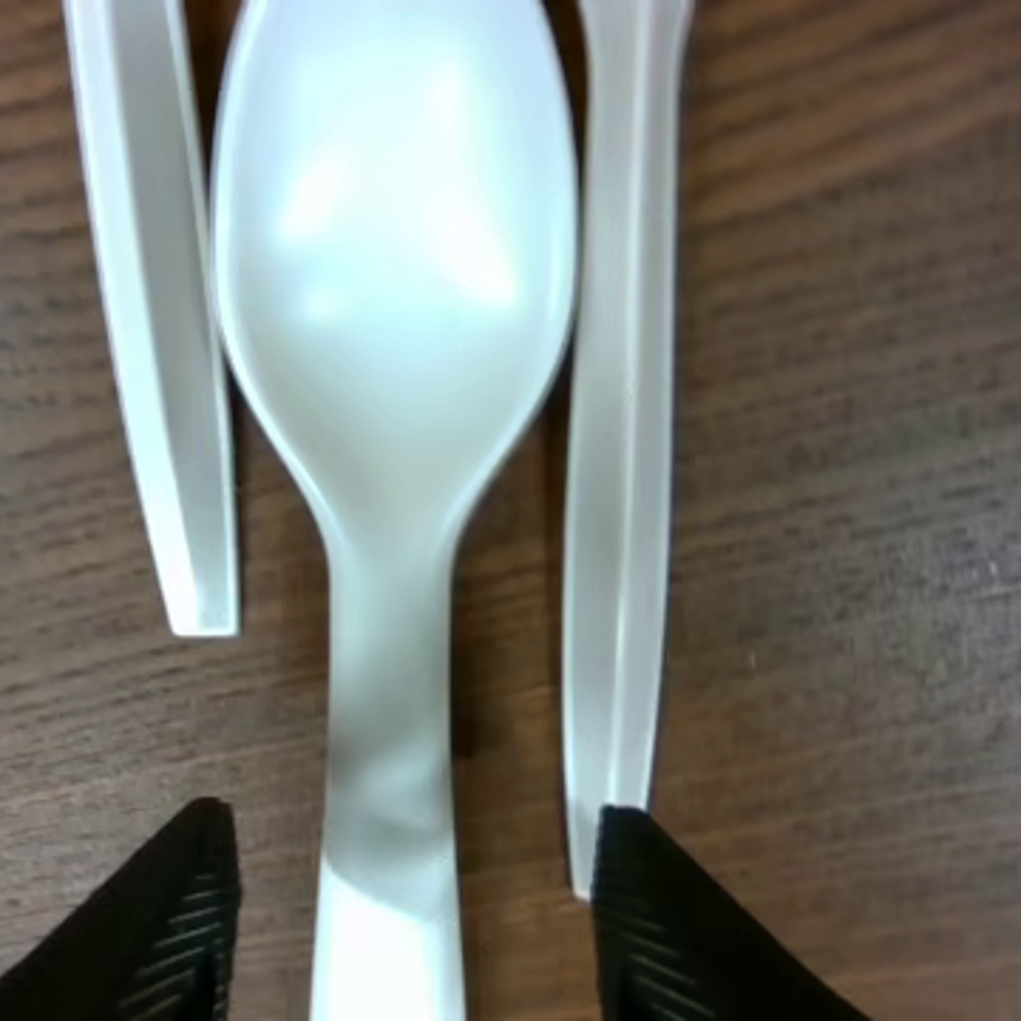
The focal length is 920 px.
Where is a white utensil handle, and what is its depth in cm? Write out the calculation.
Pixel: (387, 911)
Edge pixels: (327, 785), (449, 785)
Apparent size = 449 - 327 = 122 px
Actual size ≈ 1.4 cm
Distance = focal length · actual size / apparent size = 920 · 1.4 / 122 = 10.6 cm
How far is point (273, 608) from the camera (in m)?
0.105
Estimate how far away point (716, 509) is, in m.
0.100
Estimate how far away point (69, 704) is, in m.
0.111
